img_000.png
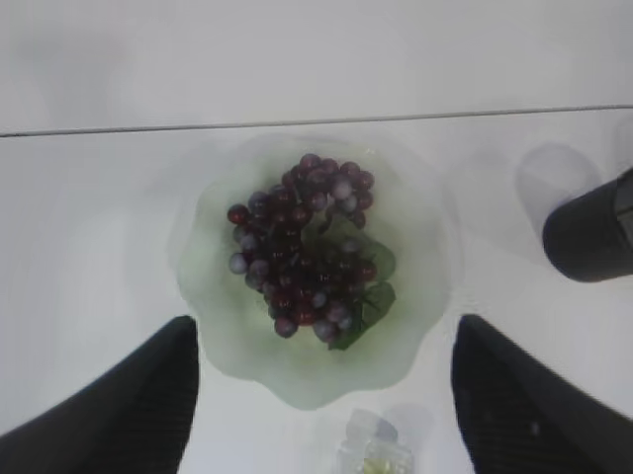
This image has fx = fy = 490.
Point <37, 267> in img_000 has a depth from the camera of 43.0 centimeters.
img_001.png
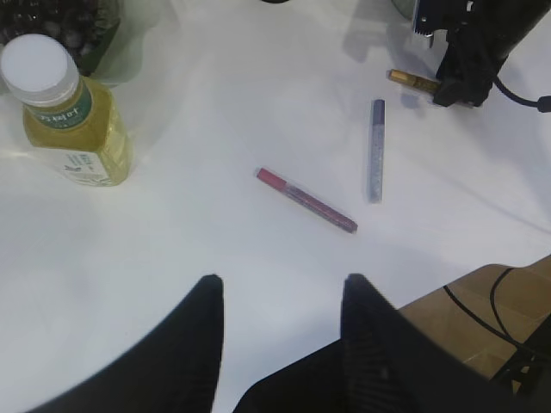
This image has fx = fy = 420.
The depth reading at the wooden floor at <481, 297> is 131.1 centimeters.
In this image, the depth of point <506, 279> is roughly 134.8 centimeters.
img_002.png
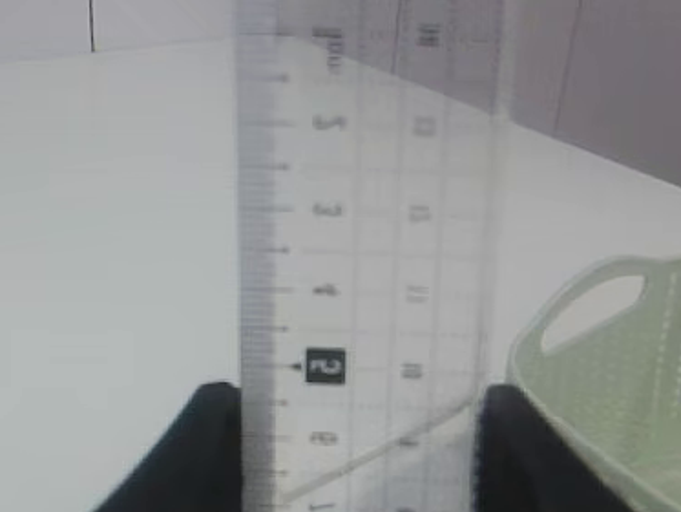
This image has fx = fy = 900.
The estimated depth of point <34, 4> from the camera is 82.6 centimeters.
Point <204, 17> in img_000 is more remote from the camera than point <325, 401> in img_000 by 8.4 centimeters.
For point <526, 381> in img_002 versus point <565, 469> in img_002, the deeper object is point <526, 381> in img_002.
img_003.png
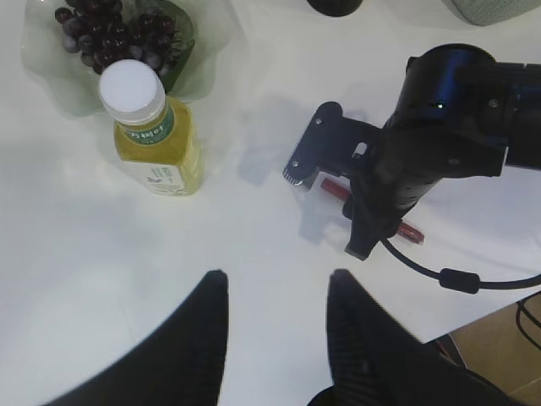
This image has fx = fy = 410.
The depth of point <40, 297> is 43.3 centimeters.
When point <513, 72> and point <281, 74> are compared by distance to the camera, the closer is point <513, 72>.
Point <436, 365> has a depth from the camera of 7.3 centimeters.
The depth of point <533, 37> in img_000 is 52.0 centimeters.
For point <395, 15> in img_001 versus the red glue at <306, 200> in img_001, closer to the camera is the red glue at <306, 200> in img_001.
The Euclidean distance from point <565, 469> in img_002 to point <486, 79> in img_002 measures 4.4 centimeters.
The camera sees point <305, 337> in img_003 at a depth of 44.3 centimeters.
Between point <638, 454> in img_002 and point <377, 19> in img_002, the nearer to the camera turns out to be point <377, 19> in img_002.
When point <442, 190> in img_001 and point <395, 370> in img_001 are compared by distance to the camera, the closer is point <395, 370> in img_001.
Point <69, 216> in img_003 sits 45.4 centimeters from the camera.
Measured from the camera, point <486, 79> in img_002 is 10.3 centimeters away.
